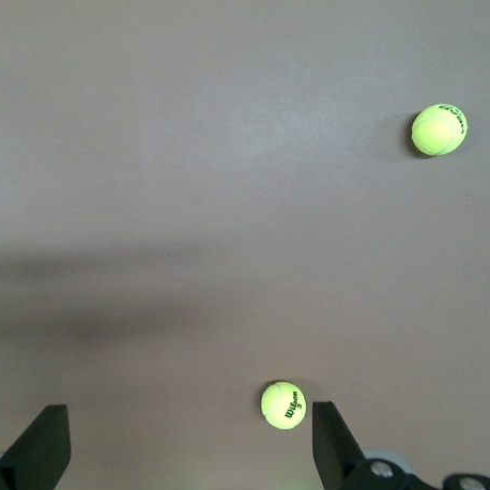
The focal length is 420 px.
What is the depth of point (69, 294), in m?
0.64
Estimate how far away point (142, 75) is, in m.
0.58
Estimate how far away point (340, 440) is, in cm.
12.3
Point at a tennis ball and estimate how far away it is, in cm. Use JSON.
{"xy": [441, 127], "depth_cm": 53.3}
